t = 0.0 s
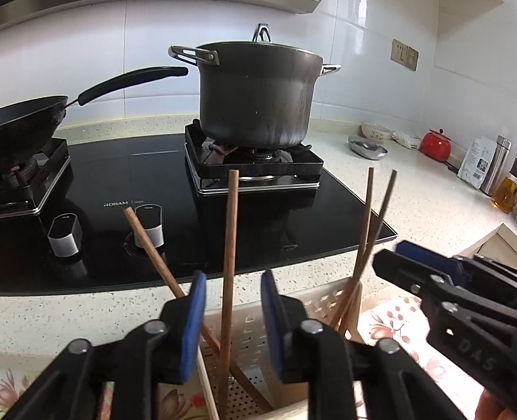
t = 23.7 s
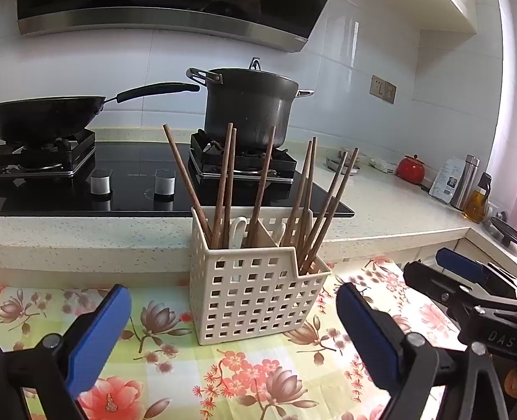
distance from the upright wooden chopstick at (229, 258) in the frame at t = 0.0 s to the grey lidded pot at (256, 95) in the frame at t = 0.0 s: 10.0 inches
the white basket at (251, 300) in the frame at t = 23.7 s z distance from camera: 10.0 inches
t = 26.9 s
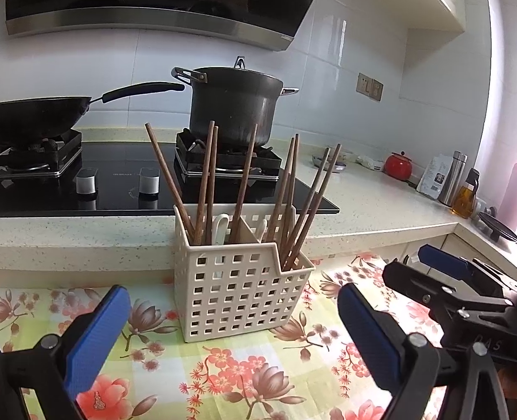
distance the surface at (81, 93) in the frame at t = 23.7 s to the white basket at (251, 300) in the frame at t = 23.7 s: 30.8 inches
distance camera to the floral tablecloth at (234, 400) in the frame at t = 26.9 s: 8.4 inches
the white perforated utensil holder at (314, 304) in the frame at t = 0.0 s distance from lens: 8.0 inches
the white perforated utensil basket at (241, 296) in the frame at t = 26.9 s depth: 10.2 inches
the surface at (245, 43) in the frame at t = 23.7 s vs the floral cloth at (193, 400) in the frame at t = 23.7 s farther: the surface at (245, 43) in the frame at t = 23.7 s
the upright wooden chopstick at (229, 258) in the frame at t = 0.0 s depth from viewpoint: 5.7 inches
